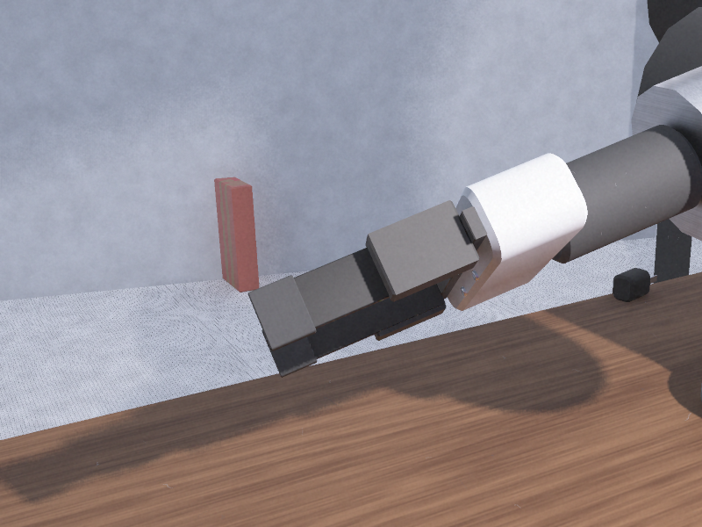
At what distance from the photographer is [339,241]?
2.981 m

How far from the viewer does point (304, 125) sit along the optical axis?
2843mm

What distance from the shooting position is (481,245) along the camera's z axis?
1.268ft

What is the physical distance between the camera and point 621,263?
9.640 ft

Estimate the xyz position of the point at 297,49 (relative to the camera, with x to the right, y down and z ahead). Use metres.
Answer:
(-0.165, -0.665, 2.770)

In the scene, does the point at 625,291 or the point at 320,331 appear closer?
the point at 320,331

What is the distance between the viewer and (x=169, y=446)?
0.633m

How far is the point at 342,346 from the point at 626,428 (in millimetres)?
273

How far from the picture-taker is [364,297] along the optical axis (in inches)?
14.90

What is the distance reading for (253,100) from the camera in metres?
2.789

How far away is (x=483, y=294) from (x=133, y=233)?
2506 mm

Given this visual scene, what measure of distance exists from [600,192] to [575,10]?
8.796 feet

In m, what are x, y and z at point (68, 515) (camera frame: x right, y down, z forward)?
(-0.176, 0.157, 0.555)

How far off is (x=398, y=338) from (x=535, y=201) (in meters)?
2.044

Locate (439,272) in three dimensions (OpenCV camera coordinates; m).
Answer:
(0.037, 0.004, 0.371)

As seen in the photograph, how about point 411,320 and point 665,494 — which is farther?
point 665,494

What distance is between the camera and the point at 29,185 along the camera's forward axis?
2.732 metres

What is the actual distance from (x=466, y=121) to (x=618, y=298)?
2.133 m

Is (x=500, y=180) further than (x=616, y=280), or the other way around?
(x=616, y=280)

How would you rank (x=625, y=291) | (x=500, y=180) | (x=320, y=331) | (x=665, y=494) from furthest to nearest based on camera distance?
(x=625, y=291)
(x=665, y=494)
(x=320, y=331)
(x=500, y=180)

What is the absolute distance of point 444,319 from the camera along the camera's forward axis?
2526 millimetres

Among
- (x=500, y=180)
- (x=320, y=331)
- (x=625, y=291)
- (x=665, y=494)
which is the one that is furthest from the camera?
(x=625, y=291)
